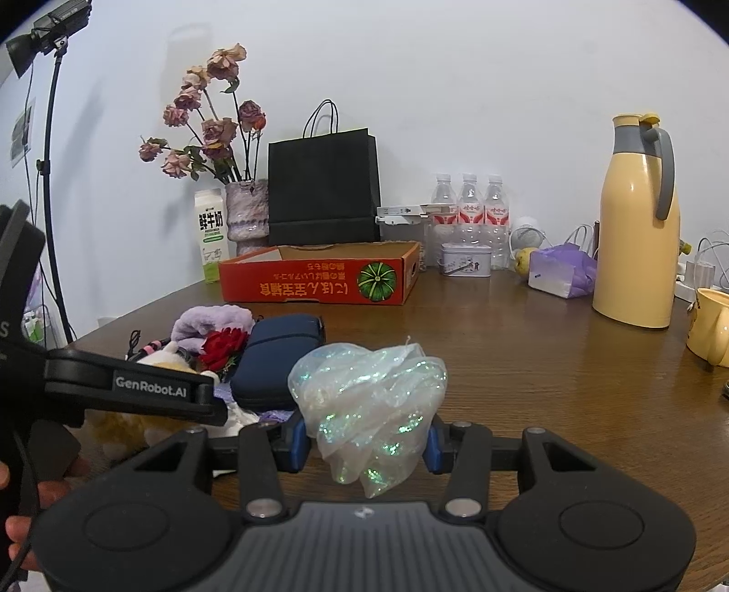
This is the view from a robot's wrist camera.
the crumpled iridescent bag at x=369, y=405 vs the spot at pixel x=382, y=306 nearer - The crumpled iridescent bag at x=369, y=405.
front-most of the spot at pixel x=631, y=176, the spot at pixel x=285, y=288 - The spot at pixel x=631, y=176.
sensor-to-spot at pixel x=367, y=166 distance - 0.650m.
